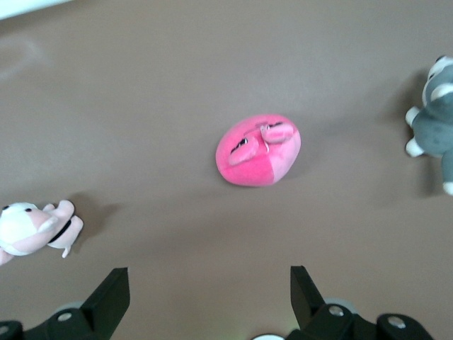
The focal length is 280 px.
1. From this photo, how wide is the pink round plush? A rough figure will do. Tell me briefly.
180 millimetres
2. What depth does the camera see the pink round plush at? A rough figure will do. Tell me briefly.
Approximately 521 millimetres.
